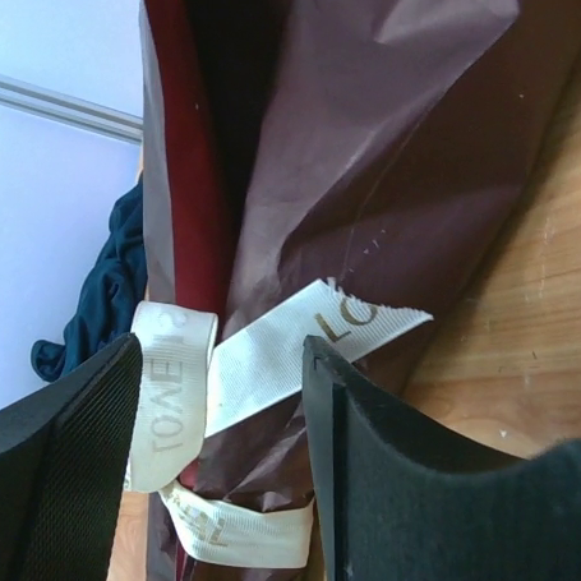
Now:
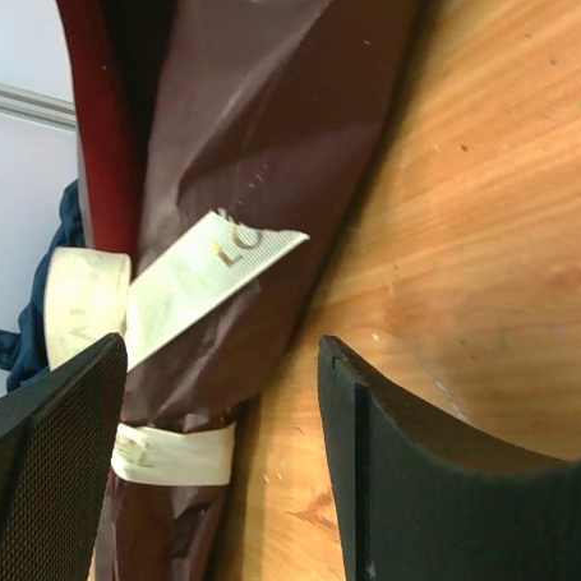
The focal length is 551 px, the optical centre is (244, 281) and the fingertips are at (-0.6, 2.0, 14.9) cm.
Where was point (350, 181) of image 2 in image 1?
[479, 249]
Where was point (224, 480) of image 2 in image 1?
[301, 563]
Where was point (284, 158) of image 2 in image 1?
[406, 223]
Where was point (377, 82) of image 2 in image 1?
[529, 141]
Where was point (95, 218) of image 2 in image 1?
[179, 274]
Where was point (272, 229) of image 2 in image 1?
[389, 305]
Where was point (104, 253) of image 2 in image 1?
[189, 311]
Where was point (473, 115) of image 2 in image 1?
out of view
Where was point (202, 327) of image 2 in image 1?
[293, 403]
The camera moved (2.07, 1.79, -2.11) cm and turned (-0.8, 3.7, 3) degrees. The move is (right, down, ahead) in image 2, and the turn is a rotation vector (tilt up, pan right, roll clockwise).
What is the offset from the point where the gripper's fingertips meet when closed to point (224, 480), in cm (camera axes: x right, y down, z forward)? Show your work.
Same point in image 1: (301, 563)
Lens distortion: small
Corrected for the turn = (301, 563) rotated by (0.8, -3.7, -3) degrees = (279, 549)
Disparity in y = 549 - 480 = 69 px
Pixels from centre = 549 - 281 = 268 px
Depth = (focal length · move down - pixels from centre · move ahead) / disparity = (551 · 1.79 - 268 · (-2.11)) / 69 = (986.29 - (-565.48)) / 69 = 1551.77 / 69 = 22.5 cm
Right of the camera = (x - centre x) · depth / focal length = (224 - 244) · 22.5 / 551 = -0.8 cm
Down from the camera = (y - centre y) · depth / focal length = (480 - 281) · 22.5 / 551 = 8.1 cm
From the fingertips = (right, down, depth) - fingertips = (-0.8, 8.1, 22.5) - (-0.6, 2.0, 14.9) = (-0.2, 6.1, 7.6) cm
Is that point where the fingertips would close? no
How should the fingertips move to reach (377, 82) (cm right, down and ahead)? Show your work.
Same point in image 1: (529, 141)
Lens distortion: small
Corrected for the turn = (529, 141) rotated by (0.8, -3.7, -3) degrees = (479, 124)
Disparity in x = 479 - 377 = 102 px
Pixels from centre = 479 - 244 = 235 px
Depth = (focal length · move right - pixels from centre · move ahead) / disparity = (551 · 2.07 - 235 · (-2.11)) / 102 = (1140.57 - (-495.85)) / 102 = 1636.42 / 102 = 16.0 cm
Right of the camera = (x - centre x) · depth / focal length = (377 - 244) · 16.0 / 551 = 3.9 cm
Down from the camera = (y - centre y) · depth / focal length = (82 - 281) · 16.0 / 551 = -5.8 cm
From the fingertips = (right, down, depth) - fingertips = (3.9, -5.8, 16.0) - (-0.6, 2.0, 14.9) = (4.5, -7.8, 1.1) cm
Is that point where the fingertips would close? no
